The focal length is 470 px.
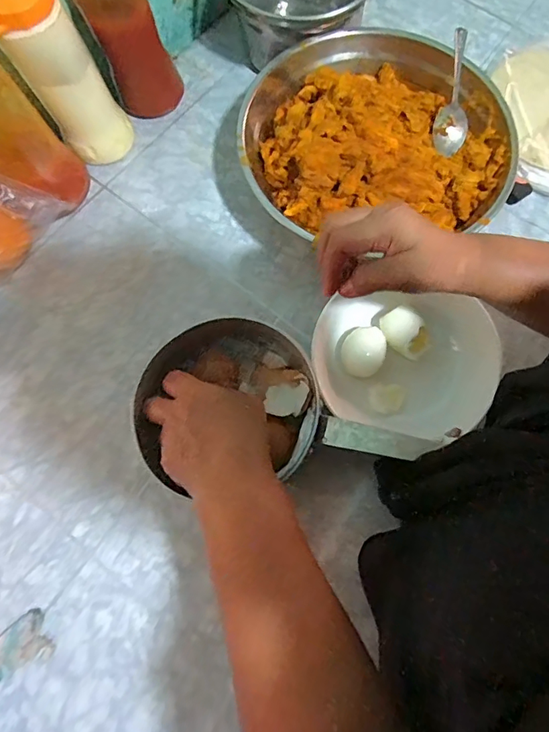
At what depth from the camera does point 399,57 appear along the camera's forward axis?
0.50 meters

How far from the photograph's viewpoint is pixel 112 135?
0.54 meters

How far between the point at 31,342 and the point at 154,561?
249 millimetres

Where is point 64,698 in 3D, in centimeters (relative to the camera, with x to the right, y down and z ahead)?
(-15.9, 25.6, 45.5)

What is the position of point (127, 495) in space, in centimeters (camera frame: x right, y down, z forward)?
(-12.8, 11.1, 48.5)

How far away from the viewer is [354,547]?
459 mm

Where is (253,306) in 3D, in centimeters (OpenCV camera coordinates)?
(-1.7, -6.9, 51.6)

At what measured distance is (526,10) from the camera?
56.3 cm

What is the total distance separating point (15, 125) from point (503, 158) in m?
0.48

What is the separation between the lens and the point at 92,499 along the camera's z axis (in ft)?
1.60

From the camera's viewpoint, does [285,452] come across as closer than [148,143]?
Yes

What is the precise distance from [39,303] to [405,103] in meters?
0.46

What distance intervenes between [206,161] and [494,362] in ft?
1.32

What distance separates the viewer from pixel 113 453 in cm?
49.2

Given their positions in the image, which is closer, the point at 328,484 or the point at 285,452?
the point at 285,452

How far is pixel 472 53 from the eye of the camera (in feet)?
1.85

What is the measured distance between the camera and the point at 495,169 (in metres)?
0.45

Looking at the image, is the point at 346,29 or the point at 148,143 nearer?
the point at 346,29

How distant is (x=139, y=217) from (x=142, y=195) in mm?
30

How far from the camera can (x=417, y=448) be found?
37.9 cm

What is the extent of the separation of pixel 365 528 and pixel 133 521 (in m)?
0.21

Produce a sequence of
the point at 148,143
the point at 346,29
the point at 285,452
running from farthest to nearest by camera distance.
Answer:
the point at 148,143, the point at 346,29, the point at 285,452

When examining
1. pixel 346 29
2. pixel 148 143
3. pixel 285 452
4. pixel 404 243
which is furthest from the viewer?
pixel 148 143
